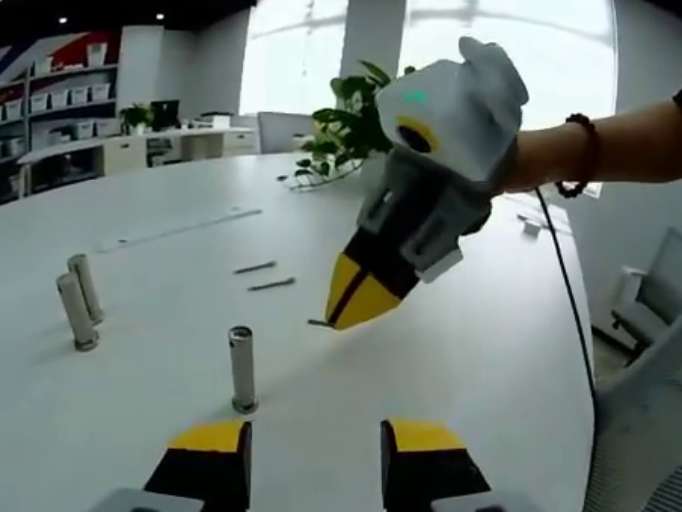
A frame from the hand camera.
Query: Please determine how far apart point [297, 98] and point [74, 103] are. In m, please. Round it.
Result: 3.56 meters
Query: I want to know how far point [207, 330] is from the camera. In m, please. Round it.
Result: 0.26 meters
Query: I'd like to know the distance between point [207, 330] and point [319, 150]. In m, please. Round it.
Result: 0.62 meters
